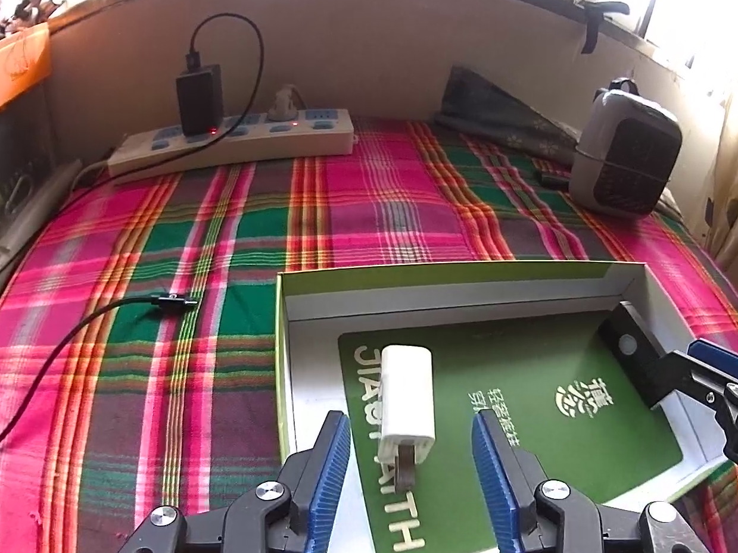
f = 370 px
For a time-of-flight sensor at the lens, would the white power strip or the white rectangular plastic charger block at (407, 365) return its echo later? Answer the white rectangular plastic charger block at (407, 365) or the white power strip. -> the white power strip
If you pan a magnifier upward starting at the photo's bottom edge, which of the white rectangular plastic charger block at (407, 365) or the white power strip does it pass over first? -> the white rectangular plastic charger block
